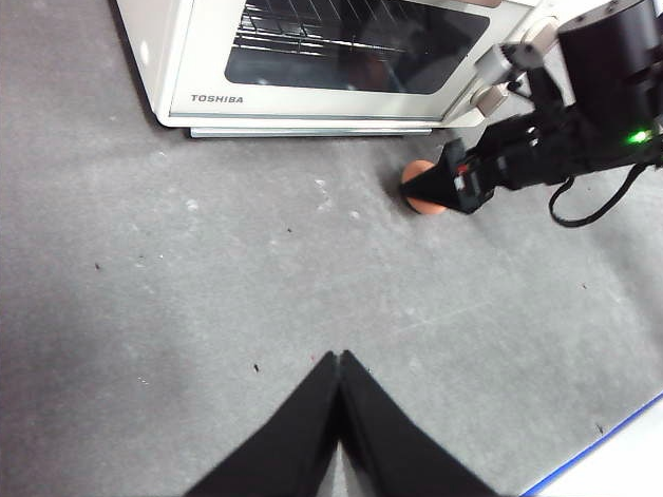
For my depth test, please say which of the oven located at column 311, row 58 and the egg located at column 418, row 169 is the farther object. Answer in a sentence.

Out of the oven located at column 311, row 58 and the egg located at column 418, row 169, the one further from the camera is the egg.

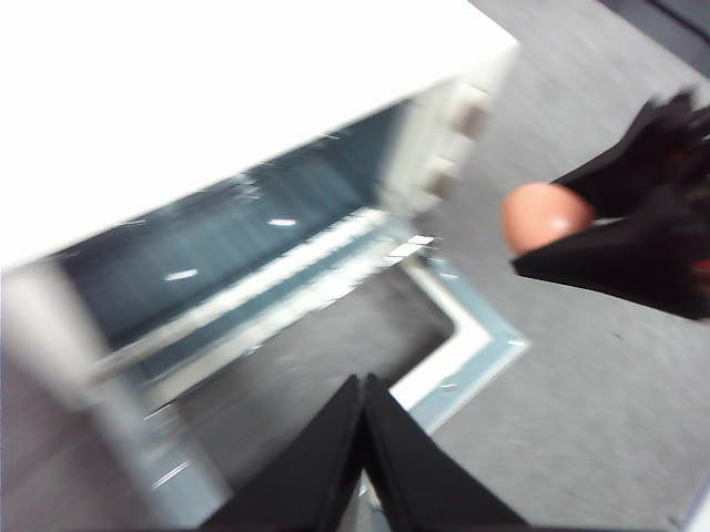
For my depth test, please say which of the egg located at column 547, row 216 and the open door located at column 465, row 356 is the farther object. Answer in a sentence.

Out of the egg located at column 547, row 216 and the open door located at column 465, row 356, the one further from the camera is the open door.

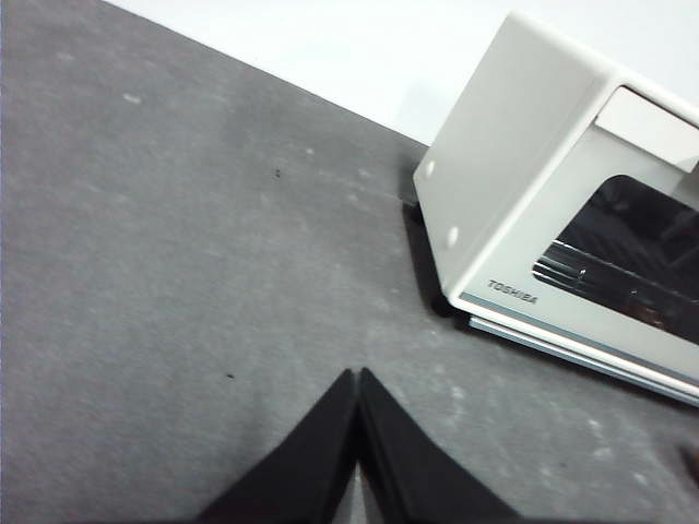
For my depth test, please say which of pixel column 476, row 33 and the oven located at column 513, row 176 is the farther object. Answer in a sentence.

Out of pixel column 476, row 33 and the oven located at column 513, row 176, the one further from the camera is pixel column 476, row 33.

